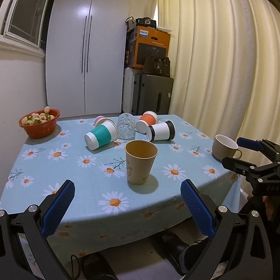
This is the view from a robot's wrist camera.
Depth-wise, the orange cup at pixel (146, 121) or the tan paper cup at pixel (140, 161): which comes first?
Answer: the tan paper cup
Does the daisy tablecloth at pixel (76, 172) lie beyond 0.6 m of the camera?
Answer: no
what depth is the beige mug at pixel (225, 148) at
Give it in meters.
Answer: 0.383 m
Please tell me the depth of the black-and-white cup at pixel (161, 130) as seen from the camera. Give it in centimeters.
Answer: 46.4 cm
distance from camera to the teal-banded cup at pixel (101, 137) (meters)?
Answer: 0.382 m
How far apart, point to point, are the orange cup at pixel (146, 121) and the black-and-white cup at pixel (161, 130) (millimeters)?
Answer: 81 mm
